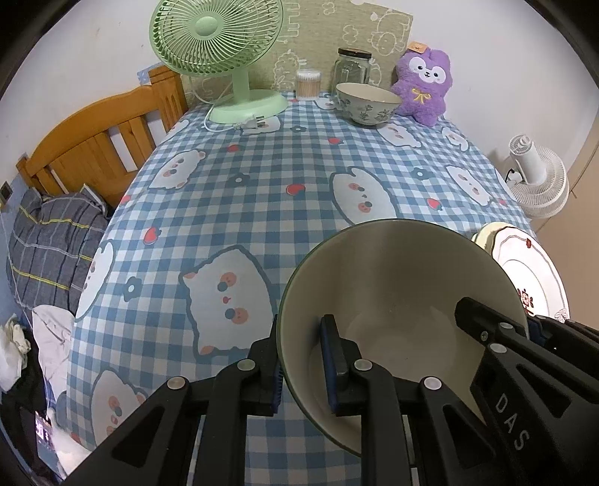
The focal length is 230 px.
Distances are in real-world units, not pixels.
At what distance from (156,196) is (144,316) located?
0.563 feet

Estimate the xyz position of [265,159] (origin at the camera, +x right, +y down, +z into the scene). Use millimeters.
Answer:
(-53, -146, 304)

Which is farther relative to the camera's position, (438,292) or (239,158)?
(239,158)

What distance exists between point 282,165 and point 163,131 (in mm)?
485

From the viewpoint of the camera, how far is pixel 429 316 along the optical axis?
129mm

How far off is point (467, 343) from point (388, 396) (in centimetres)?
9.1

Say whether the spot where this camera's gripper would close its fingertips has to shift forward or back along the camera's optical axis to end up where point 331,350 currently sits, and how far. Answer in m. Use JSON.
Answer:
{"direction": "back", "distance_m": 0.045}

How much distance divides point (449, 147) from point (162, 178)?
54.6 cm

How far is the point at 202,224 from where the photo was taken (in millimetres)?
239

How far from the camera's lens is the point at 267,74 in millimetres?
423

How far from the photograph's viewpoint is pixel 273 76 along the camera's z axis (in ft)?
1.403

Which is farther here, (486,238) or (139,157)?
(139,157)

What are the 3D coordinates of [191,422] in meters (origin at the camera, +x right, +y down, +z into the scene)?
(-0.038, 0.055, 0.057)

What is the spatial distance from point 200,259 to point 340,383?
191mm

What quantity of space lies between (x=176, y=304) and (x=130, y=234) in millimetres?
127

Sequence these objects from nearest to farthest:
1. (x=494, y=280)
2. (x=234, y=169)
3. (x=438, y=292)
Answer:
(x=494, y=280), (x=438, y=292), (x=234, y=169)

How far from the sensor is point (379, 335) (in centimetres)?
13.1

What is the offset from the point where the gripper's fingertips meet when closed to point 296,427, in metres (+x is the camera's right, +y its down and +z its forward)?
(-0.004, 0.093, 0.012)

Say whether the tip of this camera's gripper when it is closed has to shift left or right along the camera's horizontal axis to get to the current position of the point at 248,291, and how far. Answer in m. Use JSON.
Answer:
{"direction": "left", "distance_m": 0.048}

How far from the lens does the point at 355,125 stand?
0.375m

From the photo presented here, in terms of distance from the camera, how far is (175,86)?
14.75 inches

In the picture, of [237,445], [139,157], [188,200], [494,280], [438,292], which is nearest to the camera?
[237,445]

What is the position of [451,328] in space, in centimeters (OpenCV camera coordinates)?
(9.6, 4.3, 12.2)

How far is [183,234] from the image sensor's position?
0.232 meters

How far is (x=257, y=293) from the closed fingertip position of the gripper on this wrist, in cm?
8.1

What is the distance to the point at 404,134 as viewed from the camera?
37.2 cm

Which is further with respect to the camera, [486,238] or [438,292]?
[486,238]
